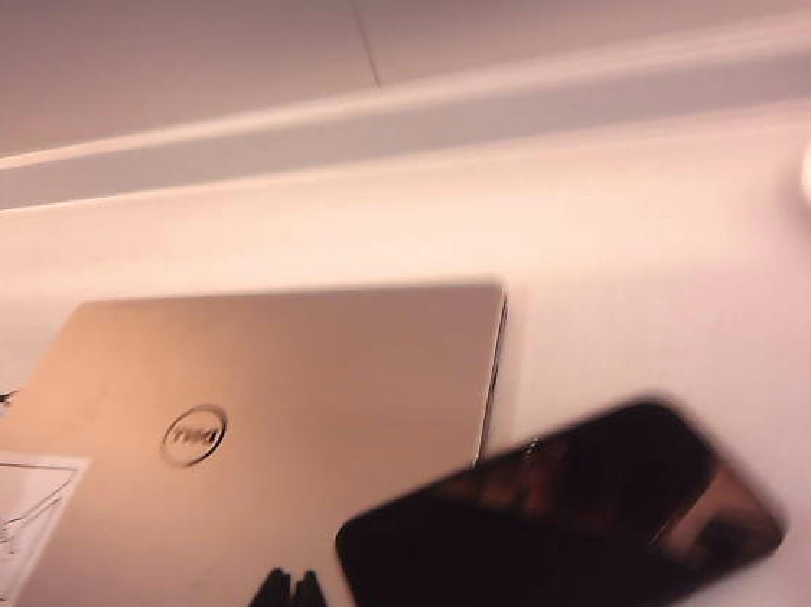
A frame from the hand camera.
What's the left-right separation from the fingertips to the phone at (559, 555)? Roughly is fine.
right 9 centimetres

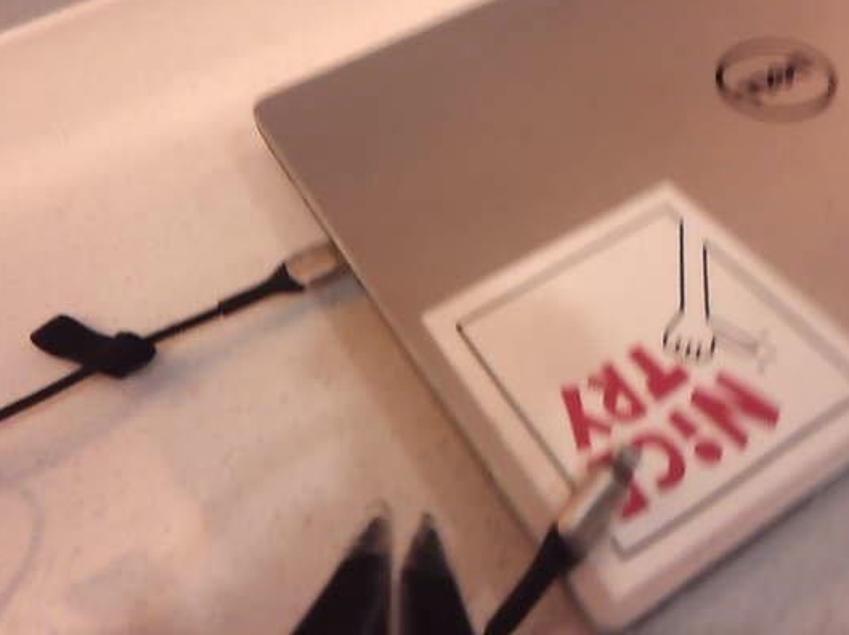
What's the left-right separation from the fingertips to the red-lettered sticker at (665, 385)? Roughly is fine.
right 6 centimetres

